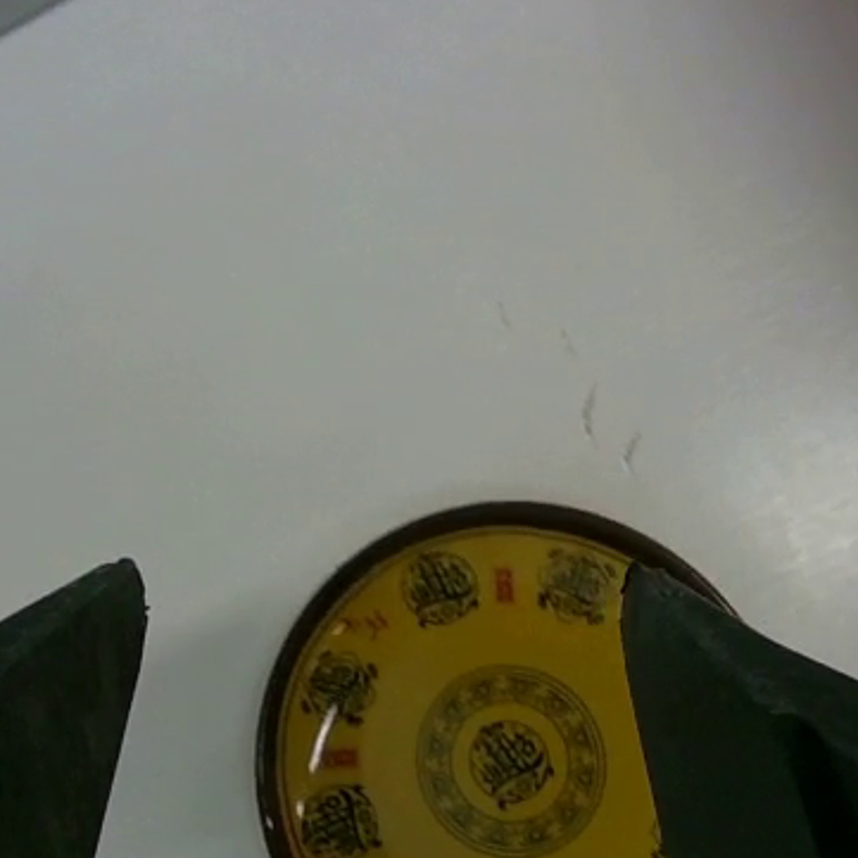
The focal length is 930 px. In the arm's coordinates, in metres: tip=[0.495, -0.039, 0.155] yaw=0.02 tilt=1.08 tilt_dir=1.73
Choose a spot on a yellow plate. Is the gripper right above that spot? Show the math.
Yellow plate: at (488, 771)
Going straight down, the gripper lands at: (510, 619)
Offset right in the picture: about -0.008 m
Offset up in the picture: about -0.043 m
Picture right, in the arm's axes = (cos(yaw), sin(yaw)) = (cos(0.02), sin(0.02)) = (1.000, 0.020)
Picture up, in the arm's axes = (-sin(yaw), cos(yaw)) = (-0.020, 1.000)
Move = offset right * picture right + offset up * picture up = -0.008 * (1.000, 0.020) + (-0.043) * (-0.020, 1.000) = (-0.007, -0.043) m
Target = tip + move = (0.495, -0.039) + (-0.007, -0.043) = (0.488, -0.082) m
Length of the move = sqrt((-0.007)^2 + (-0.043)^2) = 0.044 m
Lined up (within 0.02 m)? 0.044 >= 0.02, so no
